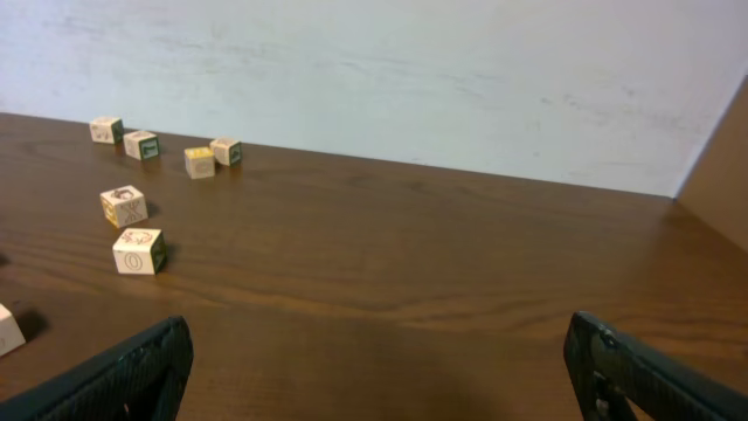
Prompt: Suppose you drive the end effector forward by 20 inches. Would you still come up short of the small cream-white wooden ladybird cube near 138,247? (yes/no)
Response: No.

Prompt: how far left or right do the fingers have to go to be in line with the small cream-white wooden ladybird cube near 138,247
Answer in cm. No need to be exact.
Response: left: 20

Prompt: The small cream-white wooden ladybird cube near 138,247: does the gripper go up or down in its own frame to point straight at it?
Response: down

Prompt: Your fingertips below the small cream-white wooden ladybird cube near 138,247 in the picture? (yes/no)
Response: Yes.

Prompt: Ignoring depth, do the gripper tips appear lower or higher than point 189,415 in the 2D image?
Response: Higher.

